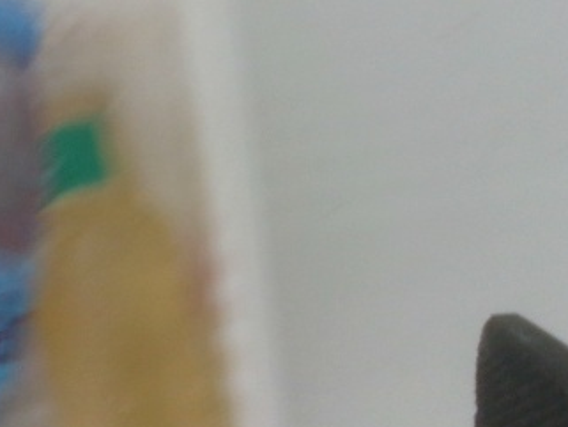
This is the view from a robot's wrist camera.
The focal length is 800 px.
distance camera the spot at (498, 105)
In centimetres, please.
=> 37.7
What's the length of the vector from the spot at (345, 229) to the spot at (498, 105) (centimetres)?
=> 9.1
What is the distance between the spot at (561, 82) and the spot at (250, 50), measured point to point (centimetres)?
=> 14.4
